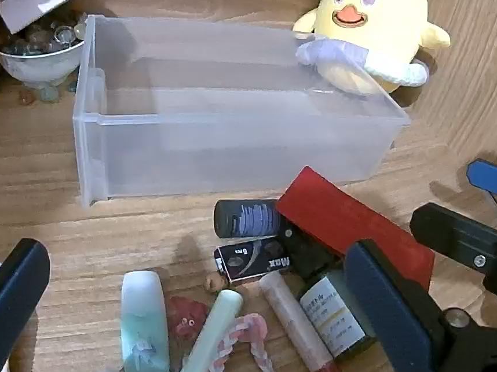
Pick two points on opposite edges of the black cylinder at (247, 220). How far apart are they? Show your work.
True size ≈ 2.6 cm
Opposite edges: (247, 199), (247, 238)
Size in pixels = 238 - 199 = 39 px
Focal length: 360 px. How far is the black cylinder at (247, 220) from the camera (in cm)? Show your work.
Distance = focal length * true size / size in pixels = 360 * 2.6 / 39 = 24.0 cm
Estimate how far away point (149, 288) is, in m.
0.19
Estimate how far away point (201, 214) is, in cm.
25.1
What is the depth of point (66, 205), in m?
0.24
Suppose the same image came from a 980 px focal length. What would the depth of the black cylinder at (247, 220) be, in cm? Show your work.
Distance = focal length * true size / size in pixels = 980 * 2.6 / 39 = 65.3 cm
